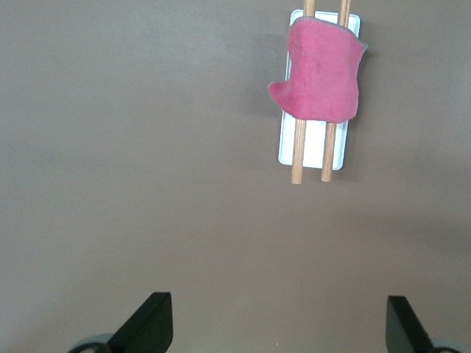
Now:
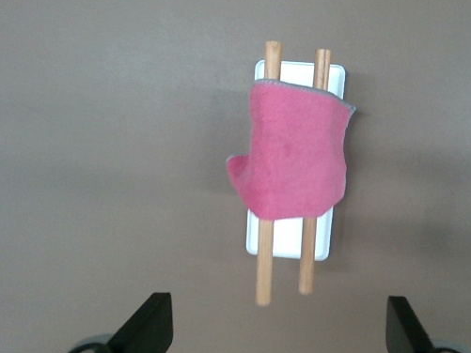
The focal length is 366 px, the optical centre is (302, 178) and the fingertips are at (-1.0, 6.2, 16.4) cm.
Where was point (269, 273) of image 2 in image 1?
[301, 160]
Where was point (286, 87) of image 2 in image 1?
[319, 22]
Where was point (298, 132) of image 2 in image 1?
[326, 56]
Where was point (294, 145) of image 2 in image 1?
[323, 66]
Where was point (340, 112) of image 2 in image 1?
[356, 47]
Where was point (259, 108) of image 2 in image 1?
[300, 37]
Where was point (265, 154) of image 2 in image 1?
[303, 70]
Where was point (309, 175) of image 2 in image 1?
[333, 89]
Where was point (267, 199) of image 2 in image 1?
[302, 103]
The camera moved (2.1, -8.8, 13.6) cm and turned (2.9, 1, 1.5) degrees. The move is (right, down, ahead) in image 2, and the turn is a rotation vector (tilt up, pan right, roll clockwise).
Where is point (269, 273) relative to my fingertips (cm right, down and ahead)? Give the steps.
Match in image 1: (301, 160)
Lens distortion: small
Corrected for the turn = (301, 160) rotated by (-2.9, -1, -1.5) degrees = (294, 179)
Parallax in y = 179 - 273 = -94 px
Pixels from centre = 179 - 178 = 1 px
Depth = (focal length * move down - pixels from centre * move ahead) / parallax = (366 * (-8.8) - 1 * 13.6) / (-94) = (-3220.8 - 13.6) / (-94) = -3234.4 / (-94) = 34.4 cm
Right of the camera = (x - centre x) * depth / focal length = (269 - 302) * 34.4 / 366 = -3.1 cm
Down from the camera = (y - centre y) * depth / focal length = (273 - 178) * 34.4 / 366 = 8.9 cm
From the fingertips = (right, down, depth) - fingertips = (-3.1, 8.9, 34.4) - (-1.0, 6.2, 16.4) = (-2.1, 2.7, 18.0) cm
Between the fingers? no
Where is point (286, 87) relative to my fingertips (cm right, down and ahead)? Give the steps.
Match in image 1: (319, 22)
Lens distortion: small
Corrected for the turn = (319, 22) rotated by (-2.9, -1, -1.5) degrees = (309, 43)
Parallax in y = 43 - 87 = -44 px
Pixels from centre = 43 - 178 = -135 px
Depth = (focal length * move down - pixels from centre * move ahead) / parallax = (366 * (-8.8) - (-135) * 13.6) / (-44) = (-3220.8 - (-1836)) / (-44) = -1384.8 / (-44) = 31.5 cm
Right of the camera = (x - centre x) * depth / focal length = (286 - 302) * 31.5 / 366 = -1.4 cm
Down from the camera = (y - centre y) * depth / focal length = (87 - 178) * 31.5 / 366 = -7.8 cm
From the fingertips = (right, down, depth) - fingertips = (-1.4, -7.8, 31.5) - (-1.0, 6.2, 16.4) = (-0.4, -14.0, 15.1) cm
Between the fingers? no
